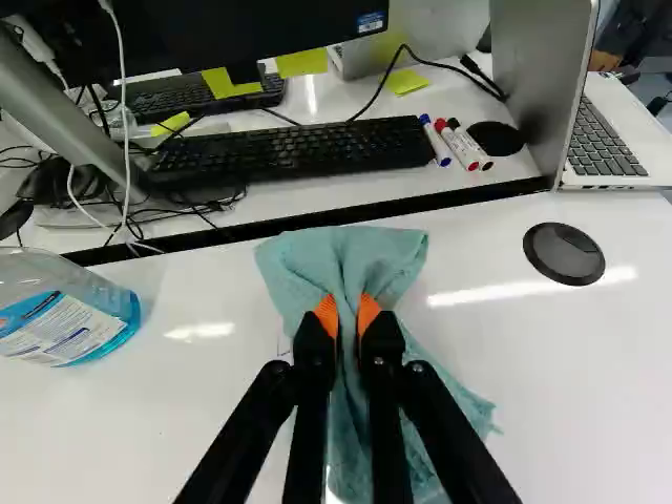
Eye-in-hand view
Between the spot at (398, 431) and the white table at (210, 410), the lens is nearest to the spot at (398, 431).
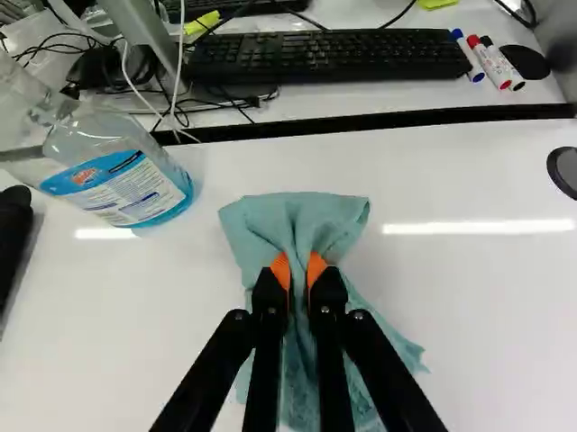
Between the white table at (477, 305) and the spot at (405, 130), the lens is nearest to the white table at (477, 305).
